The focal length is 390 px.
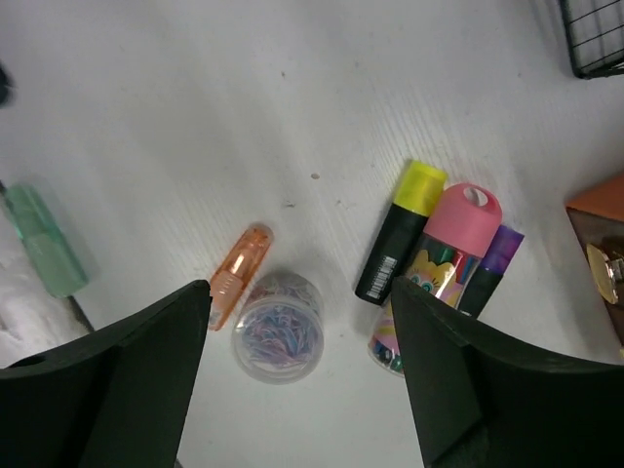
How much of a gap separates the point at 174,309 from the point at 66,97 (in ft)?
0.742

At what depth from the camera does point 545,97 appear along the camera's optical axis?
258 millimetres

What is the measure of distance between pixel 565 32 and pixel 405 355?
0.814 feet

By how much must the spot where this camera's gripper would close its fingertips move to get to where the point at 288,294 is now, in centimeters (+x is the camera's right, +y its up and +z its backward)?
(-1.2, -1.9, -10.3)

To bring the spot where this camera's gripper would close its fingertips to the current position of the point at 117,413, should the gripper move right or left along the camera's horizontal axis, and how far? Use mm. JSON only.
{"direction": "left", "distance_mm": 36}

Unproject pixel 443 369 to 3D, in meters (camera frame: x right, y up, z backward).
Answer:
(0.030, -0.031, -0.090)

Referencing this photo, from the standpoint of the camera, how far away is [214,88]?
0.845 feet

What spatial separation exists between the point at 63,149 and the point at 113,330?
0.229 m

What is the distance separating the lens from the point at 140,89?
10.14 inches

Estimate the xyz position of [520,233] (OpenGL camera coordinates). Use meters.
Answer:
(0.145, 0.002, -0.269)

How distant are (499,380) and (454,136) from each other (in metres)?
0.232

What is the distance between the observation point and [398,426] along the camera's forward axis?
0.319 meters

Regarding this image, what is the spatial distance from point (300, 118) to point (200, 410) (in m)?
0.246

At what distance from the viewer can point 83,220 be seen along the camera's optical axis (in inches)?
10.99

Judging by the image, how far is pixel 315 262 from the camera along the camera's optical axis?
286 mm

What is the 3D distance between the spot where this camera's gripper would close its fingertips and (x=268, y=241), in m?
0.132

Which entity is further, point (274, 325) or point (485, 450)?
point (274, 325)

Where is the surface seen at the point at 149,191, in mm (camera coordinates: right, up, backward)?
(-117, 32, -274)

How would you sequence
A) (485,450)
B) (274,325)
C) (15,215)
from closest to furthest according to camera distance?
(485,450) → (274,325) → (15,215)

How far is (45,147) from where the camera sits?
0.267 m

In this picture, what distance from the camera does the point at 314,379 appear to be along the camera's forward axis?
1.015 ft

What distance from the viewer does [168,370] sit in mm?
106

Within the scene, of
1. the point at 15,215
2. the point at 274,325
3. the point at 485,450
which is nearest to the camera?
the point at 485,450

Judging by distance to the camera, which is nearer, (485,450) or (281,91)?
(485,450)

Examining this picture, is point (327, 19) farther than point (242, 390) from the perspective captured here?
No

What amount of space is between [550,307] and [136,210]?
0.319 meters

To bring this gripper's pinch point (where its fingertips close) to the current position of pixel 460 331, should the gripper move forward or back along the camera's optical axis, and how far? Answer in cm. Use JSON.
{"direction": "back", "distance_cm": 5.9}
